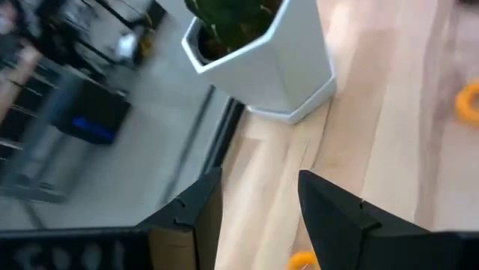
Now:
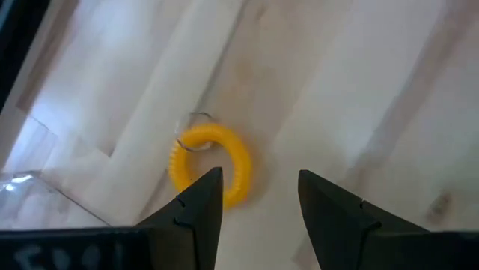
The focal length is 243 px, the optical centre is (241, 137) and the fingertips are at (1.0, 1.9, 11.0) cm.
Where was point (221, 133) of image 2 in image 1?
[310, 256]
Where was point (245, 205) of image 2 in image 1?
out of view
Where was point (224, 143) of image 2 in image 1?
[312, 261]
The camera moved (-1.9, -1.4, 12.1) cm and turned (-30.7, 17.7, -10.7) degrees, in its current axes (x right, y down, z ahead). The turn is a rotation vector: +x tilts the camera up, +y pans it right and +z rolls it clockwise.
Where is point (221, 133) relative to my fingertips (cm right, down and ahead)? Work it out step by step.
Same point in image 1: (310, 256)
Lens distortion: small, but the point shifts too little to triangulate reliably
Estimated depth ≈ 13.8 cm
Right of the camera = (x − centre x) × depth / focal length = (221 − 241) × 13.8 / 243 = -1.1 cm
Down from the camera = (y − centre y) × depth / focal length = (133 − 137) × 13.8 / 243 = -0.2 cm
Offset = (right, down, depth) − fingertips = (-1.1, -0.2, 13.8) − (1.0, 1.9, 11.0) = (-2.1, -2.1, 2.8) cm
Between the fingers? no
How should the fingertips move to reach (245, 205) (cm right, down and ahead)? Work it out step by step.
Same point in image 1: out of view, so can't triangulate
Estimated depth ≈ 14.4 cm
Right of the camera = (x − centre x) × depth / focal length = (245 − 241) × 14.4 / 243 = 0.2 cm
Down from the camera = (y − centre y) × depth / focal length = (205 − 137) × 14.4 / 243 = 4.0 cm
Offset = (right, down, depth) − fingertips = (0.2, 4.0, 14.4) − (1.0, 1.9, 11.0) = (-0.8, 2.1, 3.4) cm
Between the fingers? no
